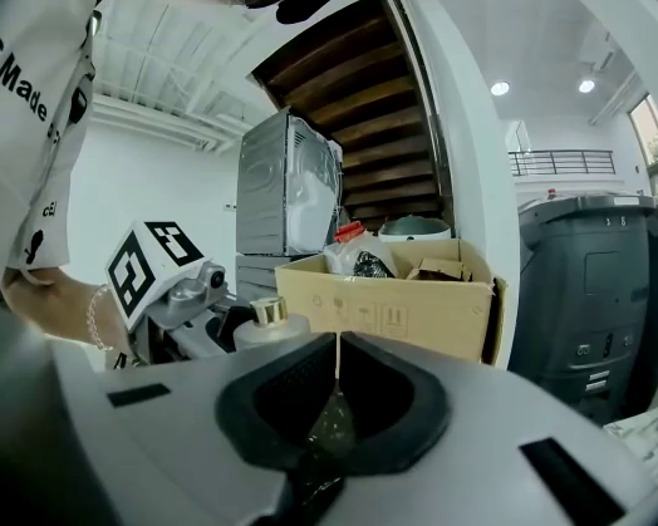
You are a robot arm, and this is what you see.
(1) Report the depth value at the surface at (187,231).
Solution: 2.027m
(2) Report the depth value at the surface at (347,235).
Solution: 0.669m
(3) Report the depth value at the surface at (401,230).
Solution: 1.185m
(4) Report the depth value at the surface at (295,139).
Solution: 0.899m
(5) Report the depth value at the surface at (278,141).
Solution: 0.890m
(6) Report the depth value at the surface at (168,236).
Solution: 0.148m
